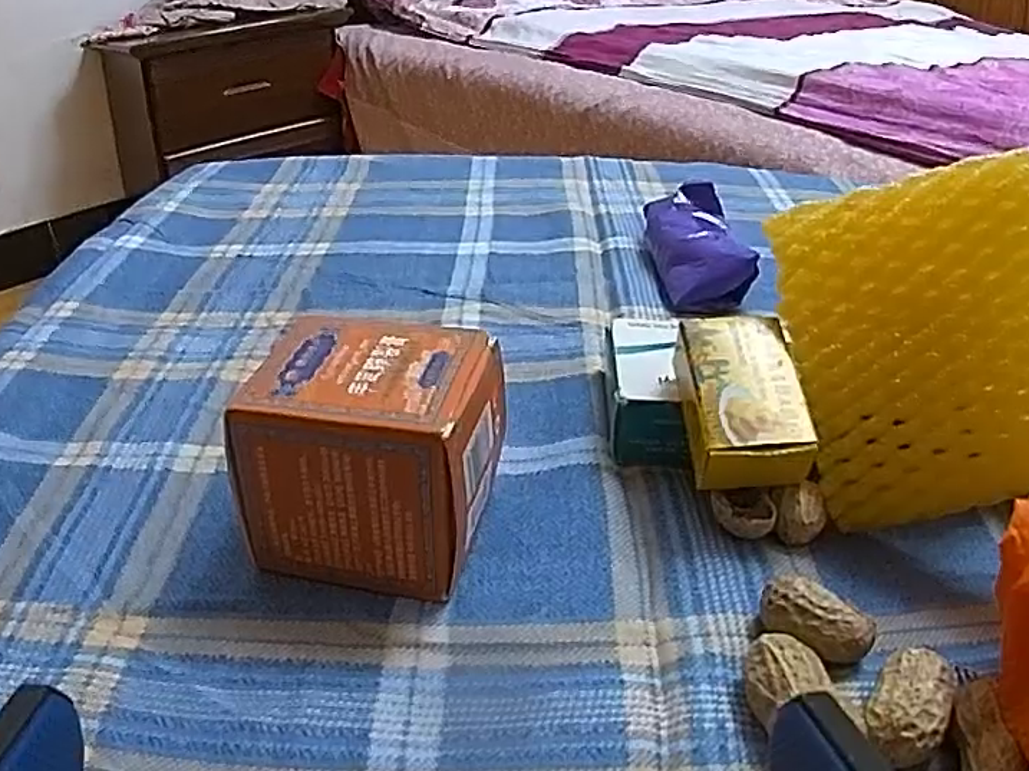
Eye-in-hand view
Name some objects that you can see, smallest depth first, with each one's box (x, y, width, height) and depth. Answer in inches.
1. peanut: [867, 648, 87, 122]; 5.5 in
2. peanut: [743, 633, 120, 99]; 6.0 in
3. peanut: [759, 574, 118, 92]; 6.3 in
4. brown cardboard box: [224, 314, 281, 288]; 6.8 in
5. small yellow box: [676, 314, 141, 177]; 7.5 in
6. peanut: [774, 478, 54, 69]; 7.6 in
7. peanut: [710, 488, 66, 53]; 7.7 in
8. small teal box: [606, 317, 81, 151]; 8.7 in
9. purple plastic packet: [643, 181, 116, 133]; 11.8 in
10. wooden nightstand: [90, 10, 259, 187]; 60.2 in

